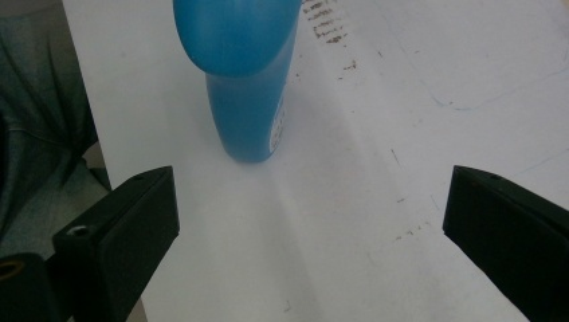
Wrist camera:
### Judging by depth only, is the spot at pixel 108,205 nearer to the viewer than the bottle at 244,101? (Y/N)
Y

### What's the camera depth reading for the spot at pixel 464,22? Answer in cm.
31.0 centimeters

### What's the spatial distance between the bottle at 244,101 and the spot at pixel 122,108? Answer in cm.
16.7 centimeters

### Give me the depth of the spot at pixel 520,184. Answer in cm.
26.2 centimeters

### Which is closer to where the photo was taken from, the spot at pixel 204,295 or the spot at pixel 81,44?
the spot at pixel 204,295

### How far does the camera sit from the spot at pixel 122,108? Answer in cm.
26.4 centimeters

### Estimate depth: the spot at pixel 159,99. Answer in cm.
26.8 centimeters

